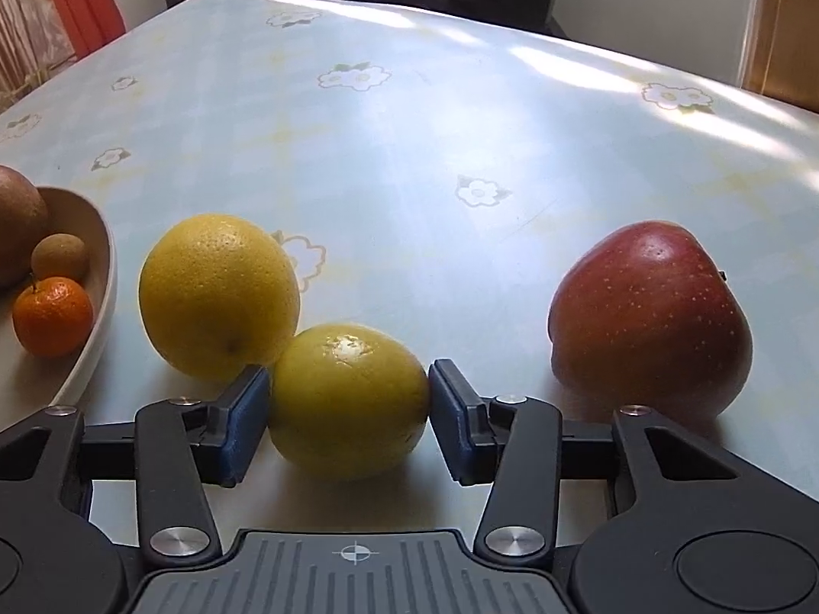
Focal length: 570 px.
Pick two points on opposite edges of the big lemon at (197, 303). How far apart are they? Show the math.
Real span ≈ 5.4 cm
Endpoints: (143, 324), (293, 267)
Span in pixels = √((293 - 143)² + (324 - 267)²) = 160 px
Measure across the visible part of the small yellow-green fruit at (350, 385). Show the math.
Real span ≈ 4.0 cm
Endpoints: (343, 481), (355, 324)
Span in pixels = √((355 - 343)² + (481 - 324)²) = 157 px
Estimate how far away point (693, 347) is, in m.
0.122
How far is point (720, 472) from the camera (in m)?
0.063
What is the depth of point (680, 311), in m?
0.125
